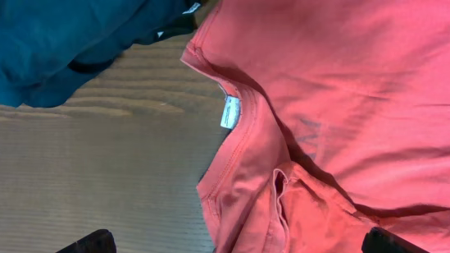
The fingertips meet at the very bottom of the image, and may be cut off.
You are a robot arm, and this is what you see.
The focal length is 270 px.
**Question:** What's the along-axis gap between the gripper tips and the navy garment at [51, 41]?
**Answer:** 123 mm.

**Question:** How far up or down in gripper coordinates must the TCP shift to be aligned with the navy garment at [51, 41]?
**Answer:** You'd move 58 mm up.

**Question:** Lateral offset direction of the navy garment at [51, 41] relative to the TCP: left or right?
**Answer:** Left, as far as I can tell.

